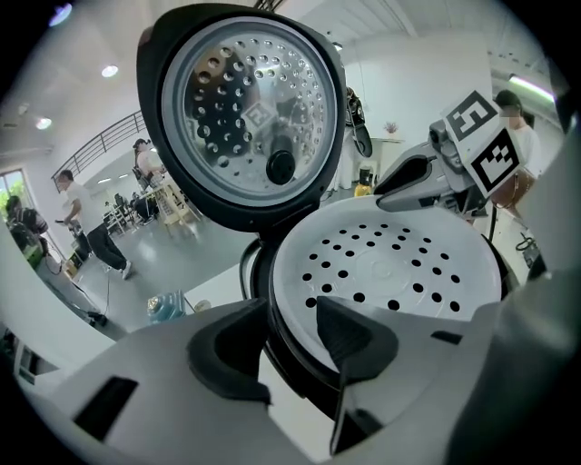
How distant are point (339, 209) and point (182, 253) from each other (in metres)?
1.86

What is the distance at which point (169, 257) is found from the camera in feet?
4.48

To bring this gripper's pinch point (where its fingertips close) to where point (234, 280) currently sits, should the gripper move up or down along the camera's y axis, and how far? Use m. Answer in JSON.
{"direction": "down", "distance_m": 0.090}

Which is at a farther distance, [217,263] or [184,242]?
[184,242]

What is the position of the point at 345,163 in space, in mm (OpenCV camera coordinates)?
(919, -1148, 2098)

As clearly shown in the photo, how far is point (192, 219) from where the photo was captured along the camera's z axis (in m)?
1.98

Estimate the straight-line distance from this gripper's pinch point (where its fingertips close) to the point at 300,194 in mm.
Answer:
151

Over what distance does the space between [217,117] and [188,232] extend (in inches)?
85.10

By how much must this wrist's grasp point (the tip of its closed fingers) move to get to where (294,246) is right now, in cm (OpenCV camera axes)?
(-0.4, -3.7, 3.8)

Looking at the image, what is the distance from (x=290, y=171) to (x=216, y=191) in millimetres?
105

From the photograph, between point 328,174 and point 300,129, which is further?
point 328,174

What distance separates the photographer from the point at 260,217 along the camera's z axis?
0.569 feet

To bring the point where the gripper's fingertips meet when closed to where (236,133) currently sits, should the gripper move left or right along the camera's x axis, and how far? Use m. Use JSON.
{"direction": "left", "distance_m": 0.064}

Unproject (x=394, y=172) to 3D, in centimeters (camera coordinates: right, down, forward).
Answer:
(15.6, -9.0, 16.9)

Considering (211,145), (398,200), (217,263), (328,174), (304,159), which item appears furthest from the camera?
(217,263)

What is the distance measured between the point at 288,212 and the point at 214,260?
1.35 meters

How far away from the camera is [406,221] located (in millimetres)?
153

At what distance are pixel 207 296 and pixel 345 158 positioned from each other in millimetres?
2500

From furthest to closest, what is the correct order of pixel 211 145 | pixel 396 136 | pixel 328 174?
1. pixel 396 136
2. pixel 328 174
3. pixel 211 145

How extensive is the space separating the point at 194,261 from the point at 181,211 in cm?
89.8

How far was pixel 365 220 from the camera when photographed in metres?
0.17

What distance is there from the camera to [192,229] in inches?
69.43

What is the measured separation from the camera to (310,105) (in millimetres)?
151

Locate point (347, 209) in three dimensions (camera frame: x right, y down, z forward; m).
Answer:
(0.076, -0.030, 0.177)

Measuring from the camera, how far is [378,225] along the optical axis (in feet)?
0.54

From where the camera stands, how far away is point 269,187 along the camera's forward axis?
17.8cm

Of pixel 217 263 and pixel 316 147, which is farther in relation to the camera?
pixel 217 263
